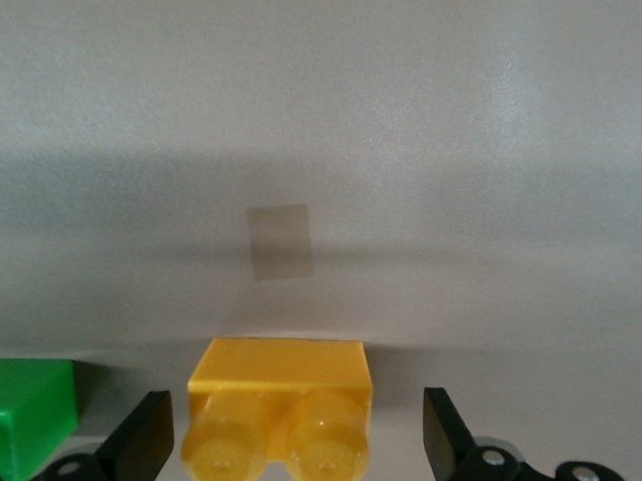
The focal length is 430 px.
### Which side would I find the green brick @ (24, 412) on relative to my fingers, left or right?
left

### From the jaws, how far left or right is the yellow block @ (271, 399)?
left 0.8 centimetres

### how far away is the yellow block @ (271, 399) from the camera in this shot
~14.3 centimetres

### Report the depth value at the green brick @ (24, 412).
~14.7 centimetres

